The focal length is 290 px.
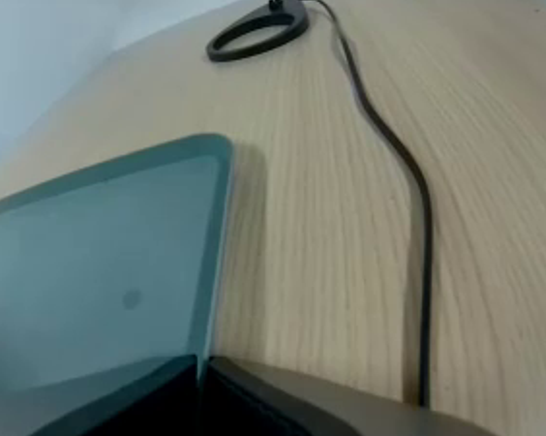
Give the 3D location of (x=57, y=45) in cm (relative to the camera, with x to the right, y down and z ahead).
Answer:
(-67.0, -57.5, 70.0)

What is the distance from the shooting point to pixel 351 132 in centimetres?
17.3

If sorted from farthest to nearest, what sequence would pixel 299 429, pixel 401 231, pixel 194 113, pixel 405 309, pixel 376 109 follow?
1. pixel 194 113
2. pixel 376 109
3. pixel 401 231
4. pixel 405 309
5. pixel 299 429

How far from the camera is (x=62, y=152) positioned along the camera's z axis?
30.5cm

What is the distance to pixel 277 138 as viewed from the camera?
0.624 ft

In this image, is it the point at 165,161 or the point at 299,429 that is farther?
the point at 165,161

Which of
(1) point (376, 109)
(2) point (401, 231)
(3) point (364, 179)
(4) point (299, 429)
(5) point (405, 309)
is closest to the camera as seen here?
(4) point (299, 429)

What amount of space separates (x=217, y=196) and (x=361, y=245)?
0.082 meters

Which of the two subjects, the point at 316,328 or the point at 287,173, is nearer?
the point at 316,328

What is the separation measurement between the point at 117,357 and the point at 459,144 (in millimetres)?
201

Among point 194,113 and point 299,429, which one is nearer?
point 299,429

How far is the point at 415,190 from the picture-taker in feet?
0.432

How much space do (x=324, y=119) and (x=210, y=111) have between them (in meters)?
0.111

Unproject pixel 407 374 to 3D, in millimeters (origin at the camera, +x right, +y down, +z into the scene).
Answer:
(44, 48, 84)

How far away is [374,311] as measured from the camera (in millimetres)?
101

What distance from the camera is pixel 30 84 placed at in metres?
0.781

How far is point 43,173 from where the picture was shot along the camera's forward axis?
281mm

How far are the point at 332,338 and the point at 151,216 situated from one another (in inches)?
4.84

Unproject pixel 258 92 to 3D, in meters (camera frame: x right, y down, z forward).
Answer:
(-0.010, -0.111, 0.247)

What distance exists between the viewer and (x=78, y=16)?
64.9 centimetres

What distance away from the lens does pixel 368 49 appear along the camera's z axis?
248mm

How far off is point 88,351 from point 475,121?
24.1 centimetres
